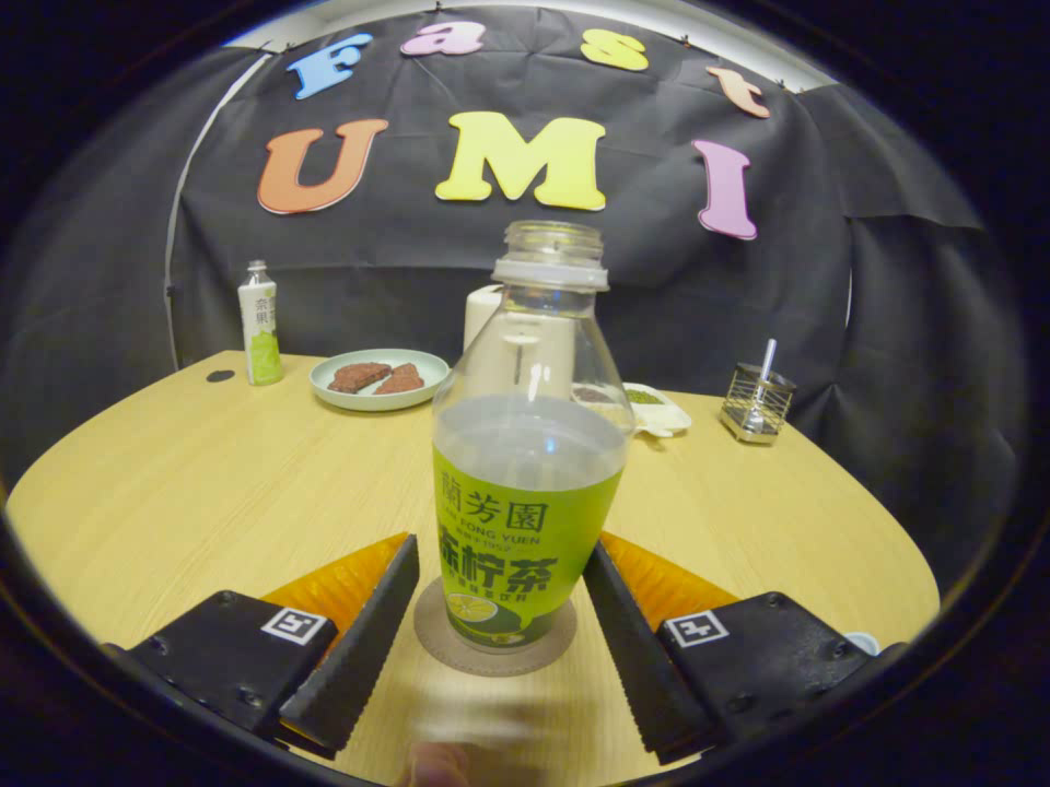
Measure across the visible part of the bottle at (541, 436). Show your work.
True size ≈ 5.8 cm
Endpoints: (433, 436), (630, 436)
Apparent size = 630 − 433 = 197 px
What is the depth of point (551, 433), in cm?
9.2
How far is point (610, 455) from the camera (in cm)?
9.7
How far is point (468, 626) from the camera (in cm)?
13.2
